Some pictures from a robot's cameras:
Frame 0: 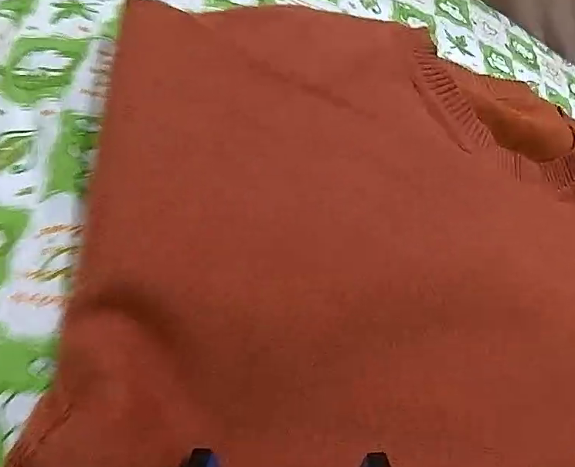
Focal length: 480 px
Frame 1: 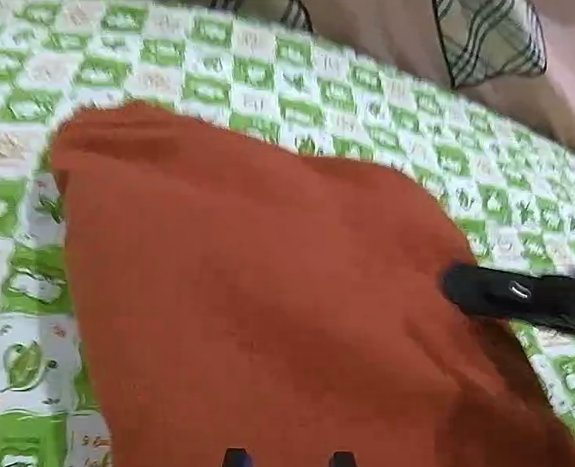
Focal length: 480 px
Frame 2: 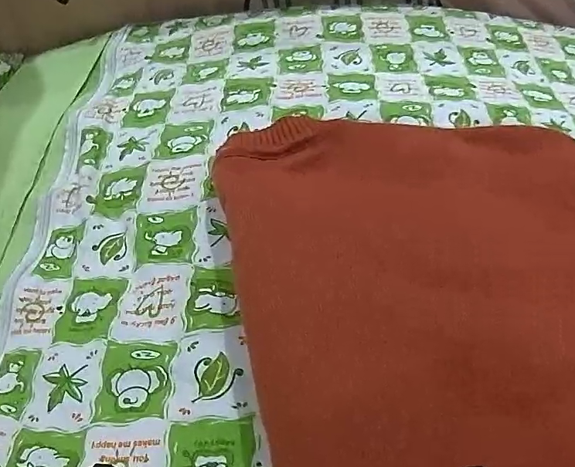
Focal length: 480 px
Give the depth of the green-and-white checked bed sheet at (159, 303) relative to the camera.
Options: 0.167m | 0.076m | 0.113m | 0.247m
0.247m
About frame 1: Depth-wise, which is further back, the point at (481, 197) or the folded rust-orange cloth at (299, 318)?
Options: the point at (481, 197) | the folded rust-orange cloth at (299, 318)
the point at (481, 197)
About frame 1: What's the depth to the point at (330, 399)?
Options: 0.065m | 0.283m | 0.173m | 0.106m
0.173m
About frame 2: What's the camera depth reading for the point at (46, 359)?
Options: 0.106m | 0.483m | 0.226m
0.226m
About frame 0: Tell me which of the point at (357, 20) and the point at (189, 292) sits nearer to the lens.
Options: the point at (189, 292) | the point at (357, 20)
the point at (189, 292)
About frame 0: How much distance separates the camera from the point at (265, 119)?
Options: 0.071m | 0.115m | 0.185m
0.185m
